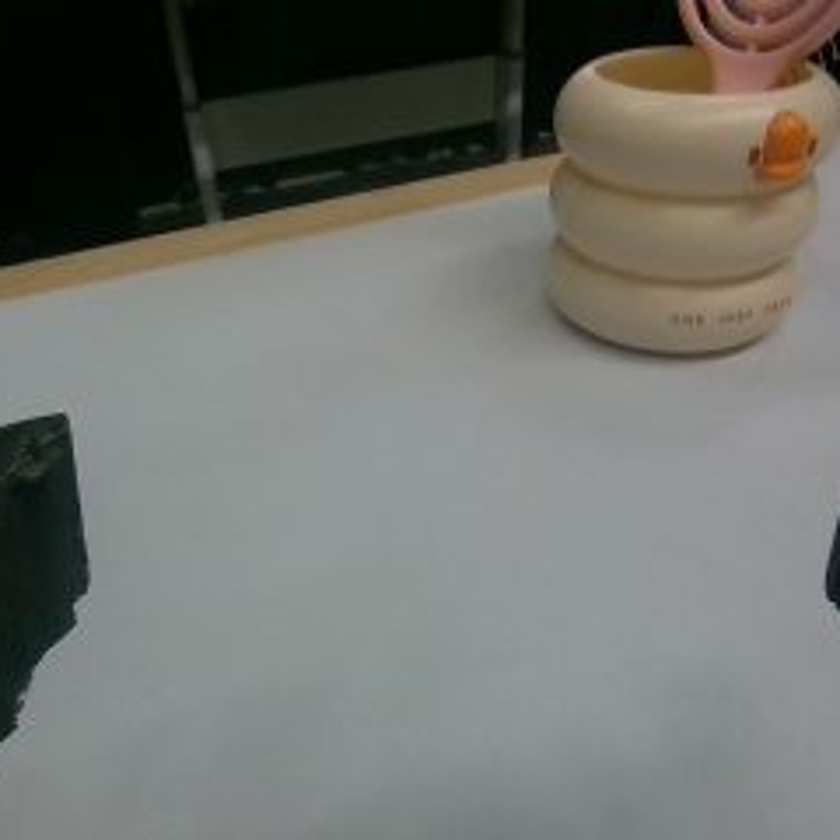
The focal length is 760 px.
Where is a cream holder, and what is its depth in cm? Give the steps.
Pixel: (680, 187)
Endpoints: (551, 186), (812, 217)
Span in pixels = sqrt((812 - 551)**2 + (217 - 186)**2) = 263 px
Physical span ~ 9.5 cm
Depth = focal length * physical span / span in pixels = 760 * 9.5 / 263 = 27.5 cm
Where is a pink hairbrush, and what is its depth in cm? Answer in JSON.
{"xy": [757, 36], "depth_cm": 25.9}
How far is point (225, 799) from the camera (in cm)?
17.0
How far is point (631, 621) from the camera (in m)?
0.20
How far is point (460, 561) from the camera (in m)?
0.22
